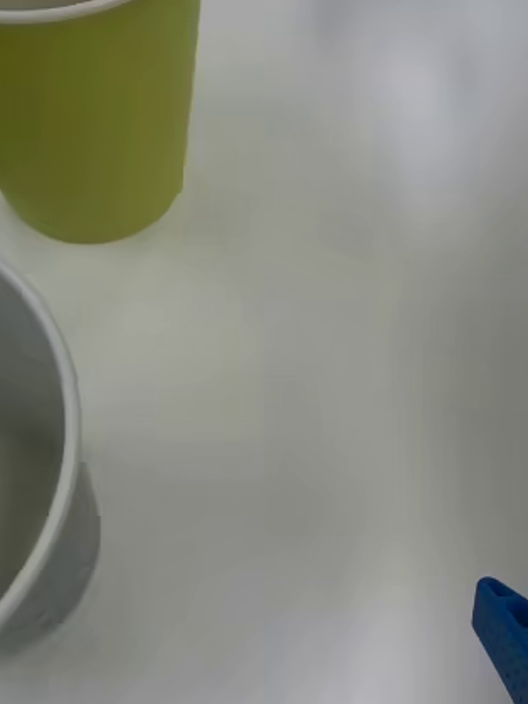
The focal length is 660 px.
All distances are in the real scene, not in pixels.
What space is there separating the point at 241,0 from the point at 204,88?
0.123 metres

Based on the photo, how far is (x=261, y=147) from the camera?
24.11 inches

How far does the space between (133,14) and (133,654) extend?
0.380m

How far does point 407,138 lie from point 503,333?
8.15 inches

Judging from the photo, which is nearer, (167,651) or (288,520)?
(167,651)

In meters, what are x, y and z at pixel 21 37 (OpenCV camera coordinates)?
(-0.121, -0.156, 0.338)

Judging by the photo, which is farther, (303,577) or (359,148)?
(359,148)

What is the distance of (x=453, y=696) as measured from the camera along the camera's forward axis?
426 millimetres

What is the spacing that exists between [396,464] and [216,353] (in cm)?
16.1

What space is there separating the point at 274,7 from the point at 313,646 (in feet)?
1.971

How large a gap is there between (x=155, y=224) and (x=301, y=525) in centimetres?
27.9

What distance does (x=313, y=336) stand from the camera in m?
0.533

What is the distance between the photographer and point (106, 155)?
445mm

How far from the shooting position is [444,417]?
515 mm

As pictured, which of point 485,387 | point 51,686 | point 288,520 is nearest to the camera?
point 51,686

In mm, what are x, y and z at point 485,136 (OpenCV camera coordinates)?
(205, -198, 642)

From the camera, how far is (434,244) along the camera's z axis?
1.916 feet

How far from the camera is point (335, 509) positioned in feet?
1.552

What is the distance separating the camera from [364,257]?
0.571 meters

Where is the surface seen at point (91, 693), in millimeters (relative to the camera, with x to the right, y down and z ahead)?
(-112, 222, 405)

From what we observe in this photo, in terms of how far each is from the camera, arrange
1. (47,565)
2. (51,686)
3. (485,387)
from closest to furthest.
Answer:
(47,565) < (51,686) < (485,387)

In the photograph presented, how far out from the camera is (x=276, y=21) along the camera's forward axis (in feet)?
2.241

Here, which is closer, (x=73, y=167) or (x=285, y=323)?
(x=73, y=167)
